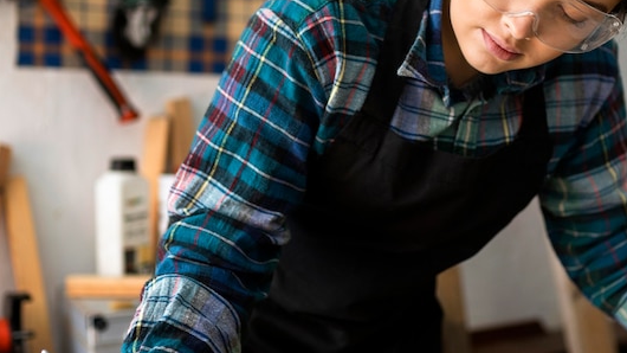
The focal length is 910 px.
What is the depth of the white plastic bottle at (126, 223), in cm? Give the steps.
Edges: (120, 156), (124, 275)
True size ≈ 33.2 cm
Size in the image = √((124 − 120)² + (275 − 156)²) = 119 px
Distance = focal length × true size / size in the image = 910 × 33.2 / 119 = 253.9 cm
